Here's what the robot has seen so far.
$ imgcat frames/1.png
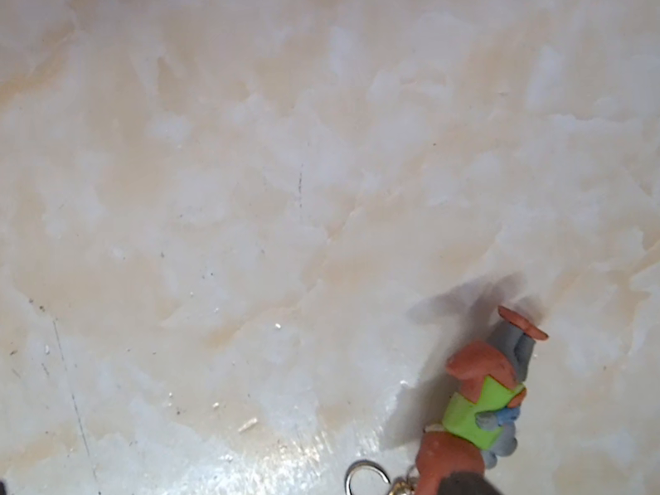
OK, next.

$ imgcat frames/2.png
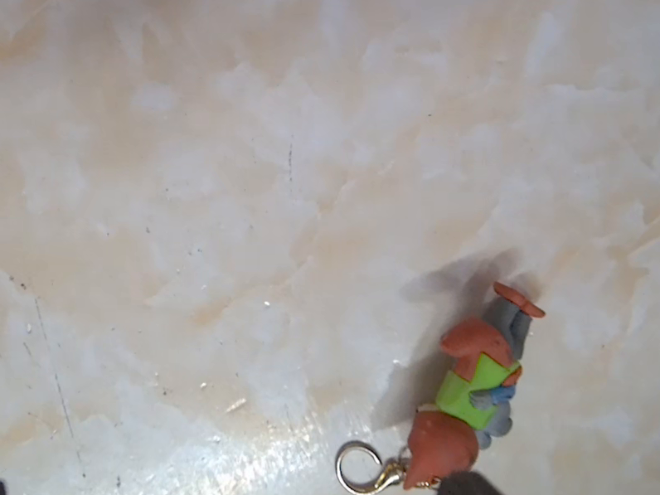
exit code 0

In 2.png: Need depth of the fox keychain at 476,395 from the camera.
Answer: Roughly 23.9 centimeters from the viewpoint.
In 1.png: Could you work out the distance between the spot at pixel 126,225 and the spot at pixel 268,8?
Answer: Estimated: 10.5 centimeters.
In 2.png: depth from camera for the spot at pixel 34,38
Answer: Maybe 20.4 centimeters.
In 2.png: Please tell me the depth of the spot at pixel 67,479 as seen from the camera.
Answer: It's roughly 23.5 centimeters from the lens.
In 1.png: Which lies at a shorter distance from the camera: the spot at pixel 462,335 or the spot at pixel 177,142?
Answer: The spot at pixel 177,142 is the nearer one.
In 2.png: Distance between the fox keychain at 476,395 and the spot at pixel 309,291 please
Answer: Looks like 7.3 centimeters.
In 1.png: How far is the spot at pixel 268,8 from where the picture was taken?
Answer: Roughly 22.9 centimeters.
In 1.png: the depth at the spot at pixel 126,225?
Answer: Roughly 23.0 centimeters from the viewpoint.
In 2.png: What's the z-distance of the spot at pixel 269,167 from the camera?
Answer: Maybe 23.0 centimeters.
